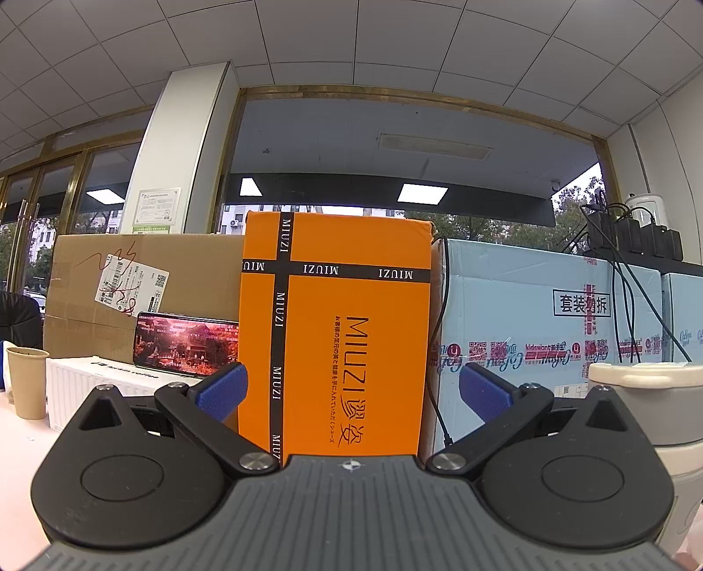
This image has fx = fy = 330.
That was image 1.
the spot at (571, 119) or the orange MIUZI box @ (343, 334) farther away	spot at (571, 119)
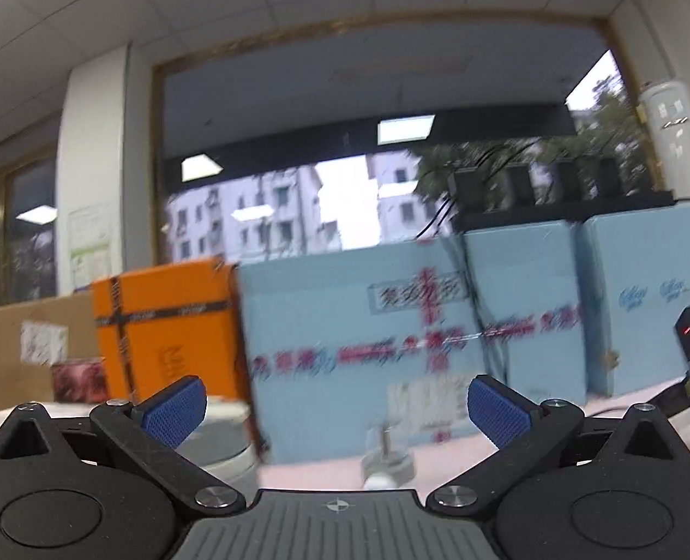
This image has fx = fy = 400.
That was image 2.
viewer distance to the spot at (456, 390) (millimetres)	535
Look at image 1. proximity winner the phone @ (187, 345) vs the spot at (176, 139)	phone @ (187, 345)
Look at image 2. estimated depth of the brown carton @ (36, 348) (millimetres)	607
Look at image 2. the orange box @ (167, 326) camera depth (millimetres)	521
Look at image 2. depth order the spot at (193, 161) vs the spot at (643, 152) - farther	spot at (193, 161)
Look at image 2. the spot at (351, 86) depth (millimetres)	3261
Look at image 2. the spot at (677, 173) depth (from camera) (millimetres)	1539
